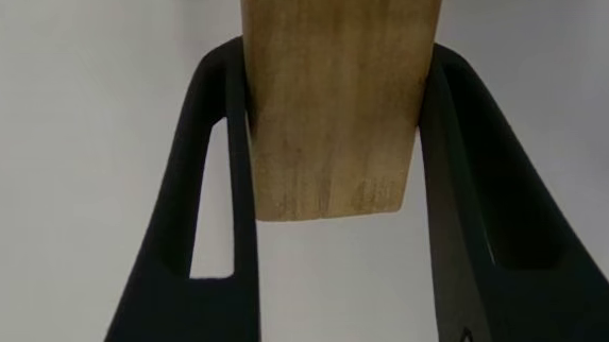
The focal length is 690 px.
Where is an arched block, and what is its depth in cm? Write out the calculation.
Pixel: (337, 40)
Edges: (244, 42), (436, 31)
Span in the image = √((436 − 244)² + (42 − 31)²) = 192 px
True span ≈ 2.9 cm
Distance from the camera = focal length × true span / span in the image = 690 × 2.9 / 192 = 10.4 cm
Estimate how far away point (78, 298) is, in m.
0.223
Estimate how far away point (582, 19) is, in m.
0.159
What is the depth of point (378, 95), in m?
0.111
